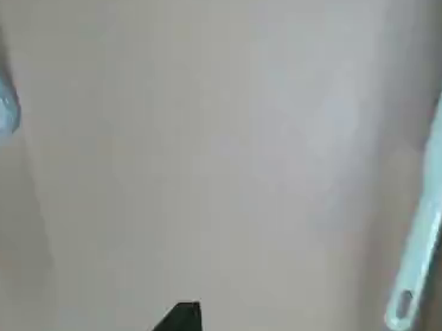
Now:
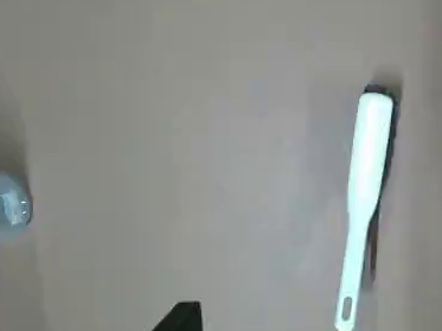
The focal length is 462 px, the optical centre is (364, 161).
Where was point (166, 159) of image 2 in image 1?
[180, 68]
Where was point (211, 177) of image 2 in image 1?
[239, 99]
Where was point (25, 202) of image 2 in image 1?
[9, 102]
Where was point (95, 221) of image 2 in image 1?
[94, 136]
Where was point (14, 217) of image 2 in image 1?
out of view
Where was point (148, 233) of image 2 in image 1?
[158, 159]
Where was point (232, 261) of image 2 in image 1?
[261, 208]
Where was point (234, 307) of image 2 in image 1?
[260, 261]
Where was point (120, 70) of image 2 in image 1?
out of view
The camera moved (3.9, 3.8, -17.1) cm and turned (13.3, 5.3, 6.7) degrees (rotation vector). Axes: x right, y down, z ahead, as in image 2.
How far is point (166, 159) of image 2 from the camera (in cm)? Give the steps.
In image 1: (180, 68)
Lens distortion: small
With the camera's turn undone = (180, 68) rotated by (-13.3, -5.3, -6.7) degrees = (128, 200)
Shift in y = 200 − 159 = 41 px
Pixels from centre = 200 − 161 = 39 px
Depth = (focal length × move down − pixels from centre × move ahead) / shift = (462 × 3.8 − 39 × (-17.1)) / 41 = (1755.6 − (-666.9)) / 41 = 2422.5 / 41 = 59.1 cm
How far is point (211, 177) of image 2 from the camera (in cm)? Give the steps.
In image 1: (239, 99)
Lens distortion: small
With the camera's turn undone = (239, 99) rotated by (-13.3, -5.3, -6.7) degrees = (192, 224)
Shift in y = 224 − 177 = 47 px
Pixels from centre = 224 − 161 = 63 px
Depth = (focal length × move down − pixels from centre × move ahead) / shift = (462 × 3.8 − 63 × (-17.1)) / 47 = (1755.6 − (-1077.3)) / 47 = 2832.9 / 47 = 60.3 cm
